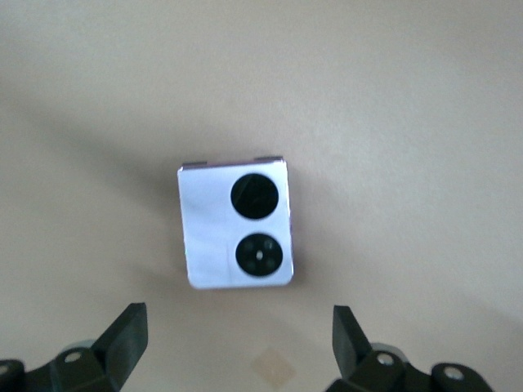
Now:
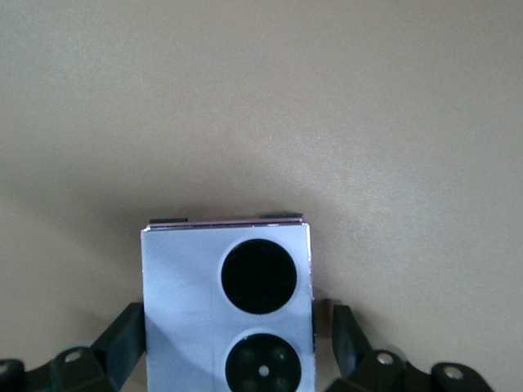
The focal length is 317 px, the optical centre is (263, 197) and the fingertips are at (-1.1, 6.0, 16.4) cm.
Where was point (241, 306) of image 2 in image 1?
[244, 215]
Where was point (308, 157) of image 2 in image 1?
[287, 118]
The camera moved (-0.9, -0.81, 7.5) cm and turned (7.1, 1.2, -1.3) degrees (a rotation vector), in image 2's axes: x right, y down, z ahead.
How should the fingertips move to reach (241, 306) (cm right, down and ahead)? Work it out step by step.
Match in image 1: (244, 215)
Lens distortion: small
Corrected for the turn = (244, 215) rotated by (-7.1, -1.2, 1.3) degrees = (236, 254)
Parallax in y = 254 - 306 = -52 px
Pixels from centre = 254 - 197 = 57 px
Depth = (focal length · move down - pixels from centre · move ahead) / parallax = (317 · (-0.81) - 57 · 7.5) / (-52) = (-256.77 - 427.5) / (-52) = -684.27 / (-52) = 13.2 cm
Right of the camera = (x - centre x) · depth / focal length = (241 - 263) · 13.2 / 317 = -0.9 cm
Down from the camera = (y - centre y) · depth / focal length = (306 - 197) · 13.2 / 317 = 4.5 cm
Offset = (right, down, depth) - fingertips = (-0.9, 4.5, 13.2) - (-1.1, 6.0, 16.4) = (0.2, -1.5, -3.2) cm
Between the fingers? maybe
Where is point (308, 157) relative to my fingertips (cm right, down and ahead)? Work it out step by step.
Match in image 1: (287, 118)
Lens distortion: small
Corrected for the turn = (287, 118) rotated by (-7.1, -1.2, 1.3) degrees = (281, 159)
Parallax in x = 281 - 308 = -27 px
Pixels from centre = 281 - 263 = 18 px
Depth = (focal length · move right - pixels from centre · move ahead) / parallax = (317 · (-0.9) - 18 · 7.5) / (-27) = (-285.3 - 135) / (-27) = -420.3 / (-27) = 15.6 cm
Right of the camera = (x - centre x) · depth / focal length = (308 - 263) · 15.6 / 317 = 2.2 cm
Down from the camera = (y - centre y) · depth / focal length = (157 - 197) · 15.6 / 317 = -2.0 cm
Offset = (right, down, depth) - fingertips = (2.2, -2.0, 15.6) - (-1.1, 6.0, 16.4) = (3.3, -8.0, -0.8) cm
Between the fingers? no
